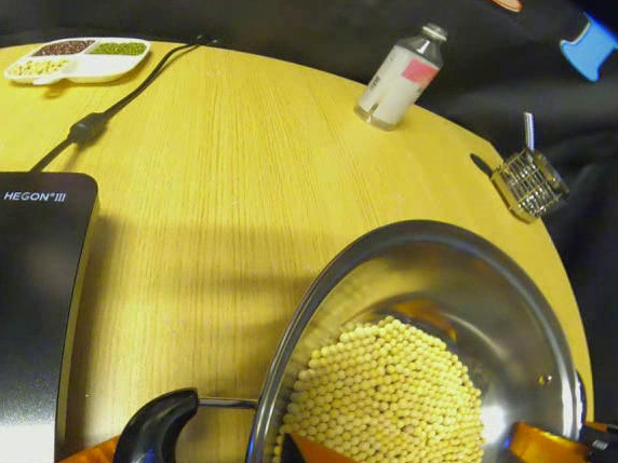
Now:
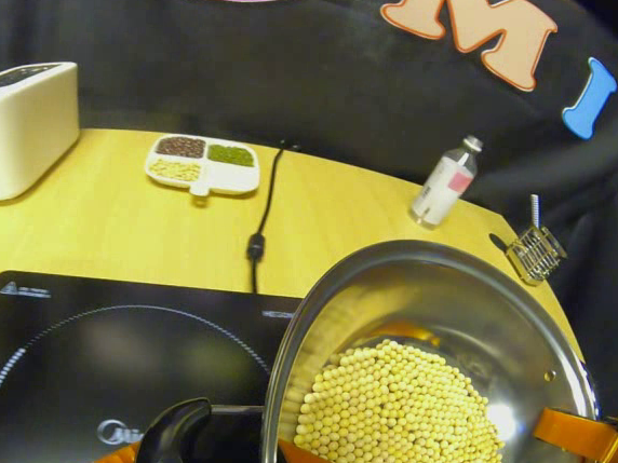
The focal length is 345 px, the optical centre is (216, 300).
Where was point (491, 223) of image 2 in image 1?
[472, 143]
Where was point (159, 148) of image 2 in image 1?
[36, 52]
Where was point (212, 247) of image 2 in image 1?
[43, 133]
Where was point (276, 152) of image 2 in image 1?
[182, 46]
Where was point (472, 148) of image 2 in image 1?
[435, 36]
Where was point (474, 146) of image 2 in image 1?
[437, 34]
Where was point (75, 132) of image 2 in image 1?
out of view
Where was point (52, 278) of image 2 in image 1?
out of view
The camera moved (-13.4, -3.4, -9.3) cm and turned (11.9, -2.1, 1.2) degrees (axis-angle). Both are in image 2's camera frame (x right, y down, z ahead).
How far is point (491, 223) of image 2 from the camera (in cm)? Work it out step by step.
In image 1: (472, 143)
Lens distortion: too large to triangulate
Estimated depth ~ 54.5 cm
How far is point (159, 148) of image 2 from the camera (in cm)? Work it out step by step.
In image 1: (36, 52)
Lens distortion: too large to triangulate
Estimated depth ~ 43.6 cm
